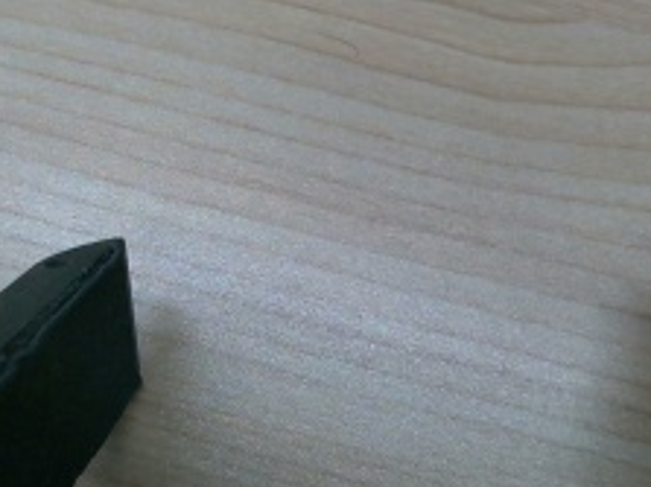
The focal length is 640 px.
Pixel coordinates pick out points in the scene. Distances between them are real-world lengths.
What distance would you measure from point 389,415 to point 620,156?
0.06m

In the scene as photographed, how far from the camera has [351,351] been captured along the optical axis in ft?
0.33

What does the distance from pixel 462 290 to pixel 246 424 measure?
40 mm

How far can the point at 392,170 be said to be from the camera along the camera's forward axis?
0.11m

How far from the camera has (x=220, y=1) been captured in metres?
0.13

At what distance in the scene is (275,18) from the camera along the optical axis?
0.408ft

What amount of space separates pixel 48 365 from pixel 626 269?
0.287 feet

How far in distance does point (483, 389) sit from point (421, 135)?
0.05 meters

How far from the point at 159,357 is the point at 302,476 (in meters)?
0.03

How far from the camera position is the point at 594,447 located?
0.10 metres

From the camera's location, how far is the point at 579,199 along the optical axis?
4.27 inches

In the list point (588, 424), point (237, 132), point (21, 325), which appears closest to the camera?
point (21, 325)

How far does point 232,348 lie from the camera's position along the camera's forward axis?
10.3cm

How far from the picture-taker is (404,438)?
0.317 ft

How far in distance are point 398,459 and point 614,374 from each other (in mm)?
36

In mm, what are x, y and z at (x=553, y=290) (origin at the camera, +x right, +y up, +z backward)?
(38, -8, -103)

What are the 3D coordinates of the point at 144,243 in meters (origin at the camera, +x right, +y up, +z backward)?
(-0.031, 0.000, -0.110)

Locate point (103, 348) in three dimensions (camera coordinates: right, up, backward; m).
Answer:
(-0.027, -0.013, -0.078)

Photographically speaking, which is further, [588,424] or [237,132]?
[237,132]

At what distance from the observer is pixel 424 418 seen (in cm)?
9.7

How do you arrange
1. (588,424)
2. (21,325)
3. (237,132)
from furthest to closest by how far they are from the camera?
(237,132), (588,424), (21,325)

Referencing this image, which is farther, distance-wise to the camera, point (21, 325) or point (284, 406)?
point (284, 406)

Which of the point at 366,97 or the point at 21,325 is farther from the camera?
the point at 366,97
